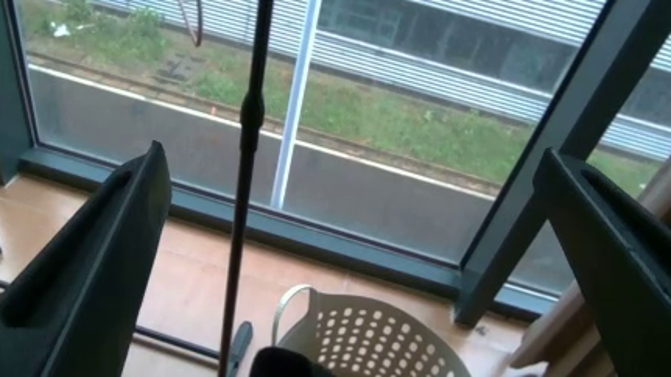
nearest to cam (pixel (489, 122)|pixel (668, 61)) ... pixel (668, 61)
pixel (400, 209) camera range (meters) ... 1.53
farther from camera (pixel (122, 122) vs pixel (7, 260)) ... pixel (122, 122)
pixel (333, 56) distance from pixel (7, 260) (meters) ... 1.00
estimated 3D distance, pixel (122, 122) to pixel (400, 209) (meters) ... 0.88
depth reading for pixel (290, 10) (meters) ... 1.20
